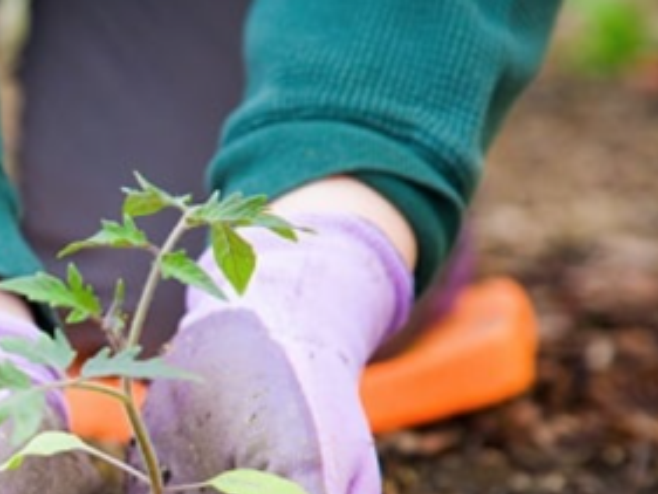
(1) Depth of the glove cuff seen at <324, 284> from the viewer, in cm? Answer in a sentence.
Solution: In camera coordinates, the glove cuff seen at <324, 284> has a depth of 97.5 centimeters.
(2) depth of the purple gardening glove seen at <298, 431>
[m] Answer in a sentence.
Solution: The distance from the camera to the purple gardening glove seen at <298, 431> is 0.907 meters.
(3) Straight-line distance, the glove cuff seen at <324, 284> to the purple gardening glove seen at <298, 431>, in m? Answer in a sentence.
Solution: The distance separating the glove cuff seen at <324, 284> and the purple gardening glove seen at <298, 431> is roughly 0.087 meters.
